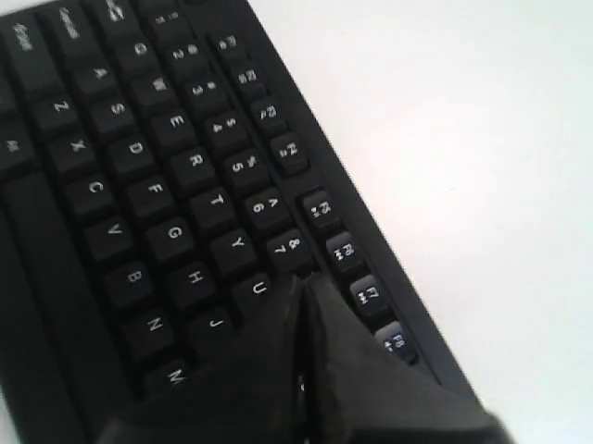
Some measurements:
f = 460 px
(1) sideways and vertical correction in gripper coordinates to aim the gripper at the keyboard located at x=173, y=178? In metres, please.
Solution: It's 0.05 m left and 0.02 m up.
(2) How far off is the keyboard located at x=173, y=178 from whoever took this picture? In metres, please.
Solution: The depth is 0.18 m.
